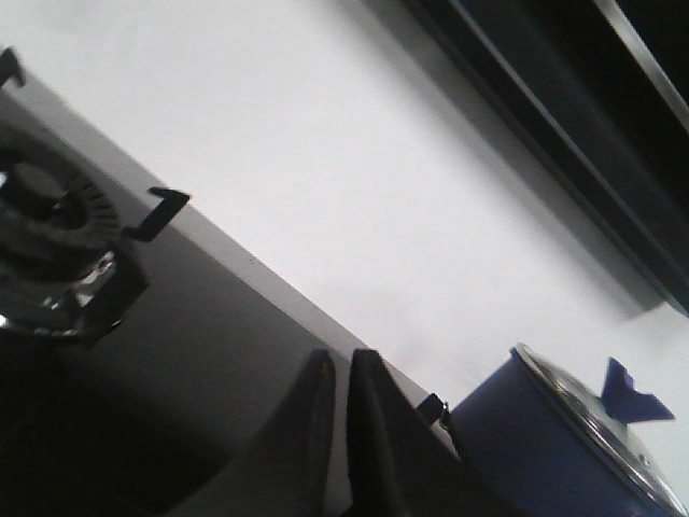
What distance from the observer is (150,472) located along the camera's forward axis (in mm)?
265

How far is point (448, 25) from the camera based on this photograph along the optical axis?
496 mm

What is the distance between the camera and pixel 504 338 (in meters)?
0.702

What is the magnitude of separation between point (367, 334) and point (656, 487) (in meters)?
0.373

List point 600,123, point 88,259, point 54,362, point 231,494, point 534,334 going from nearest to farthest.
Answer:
point 231,494 → point 54,362 → point 88,259 → point 600,123 → point 534,334

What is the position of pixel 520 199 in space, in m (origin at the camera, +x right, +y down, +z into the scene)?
(0.210, -0.045, 0.637)

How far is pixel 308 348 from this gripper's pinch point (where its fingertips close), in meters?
0.418

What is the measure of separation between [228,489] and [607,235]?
650 mm

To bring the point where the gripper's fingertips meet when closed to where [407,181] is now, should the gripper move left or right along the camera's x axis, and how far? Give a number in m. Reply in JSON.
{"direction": "right", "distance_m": 0.073}

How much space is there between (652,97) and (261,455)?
60.8 cm

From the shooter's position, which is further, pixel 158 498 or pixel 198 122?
pixel 198 122

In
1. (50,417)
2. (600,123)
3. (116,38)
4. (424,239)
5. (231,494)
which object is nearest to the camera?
(231,494)

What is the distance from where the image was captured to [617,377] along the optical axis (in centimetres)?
41.5

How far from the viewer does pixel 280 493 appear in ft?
0.210

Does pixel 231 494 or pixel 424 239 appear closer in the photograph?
pixel 231 494

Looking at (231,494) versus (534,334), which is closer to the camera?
(231,494)

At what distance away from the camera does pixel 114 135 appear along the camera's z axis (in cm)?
56.0

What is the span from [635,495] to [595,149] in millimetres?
363

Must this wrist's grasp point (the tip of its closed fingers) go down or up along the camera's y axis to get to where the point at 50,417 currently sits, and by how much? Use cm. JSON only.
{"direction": "down", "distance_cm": 5.0}

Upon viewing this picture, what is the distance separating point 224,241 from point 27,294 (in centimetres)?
31.2

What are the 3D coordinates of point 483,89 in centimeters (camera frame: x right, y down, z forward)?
(13.9, -14.7, 53.3)

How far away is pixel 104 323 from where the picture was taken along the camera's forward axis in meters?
0.278

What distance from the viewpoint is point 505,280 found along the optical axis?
0.673 m

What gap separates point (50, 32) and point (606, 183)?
586 millimetres

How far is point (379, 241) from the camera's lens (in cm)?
63.7

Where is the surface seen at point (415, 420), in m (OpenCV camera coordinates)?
(0.011, 0.029, 0.084)

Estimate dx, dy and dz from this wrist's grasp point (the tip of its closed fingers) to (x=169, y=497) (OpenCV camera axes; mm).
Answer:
(-86, 94, 146)
